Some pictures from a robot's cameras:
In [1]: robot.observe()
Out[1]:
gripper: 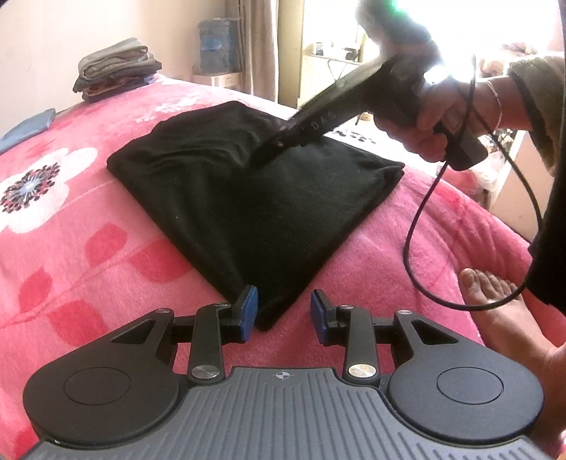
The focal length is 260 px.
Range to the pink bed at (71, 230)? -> 197 millimetres
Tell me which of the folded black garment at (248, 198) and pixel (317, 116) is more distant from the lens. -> The folded black garment at (248, 198)
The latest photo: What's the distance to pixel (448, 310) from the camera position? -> 162 millimetres
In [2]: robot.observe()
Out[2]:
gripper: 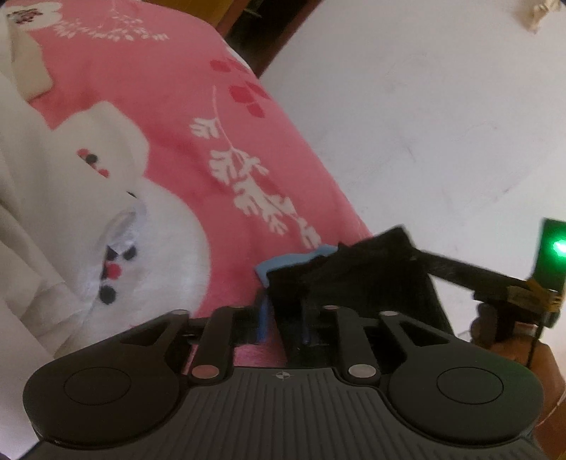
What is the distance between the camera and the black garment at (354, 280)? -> 179 millimetres
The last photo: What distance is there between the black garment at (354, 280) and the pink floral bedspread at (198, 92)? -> 281 millimetres
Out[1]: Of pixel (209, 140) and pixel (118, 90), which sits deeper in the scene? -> Pixel (118, 90)
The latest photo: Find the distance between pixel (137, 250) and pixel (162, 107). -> 167 millimetres
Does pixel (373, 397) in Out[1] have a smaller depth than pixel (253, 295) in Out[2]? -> Yes
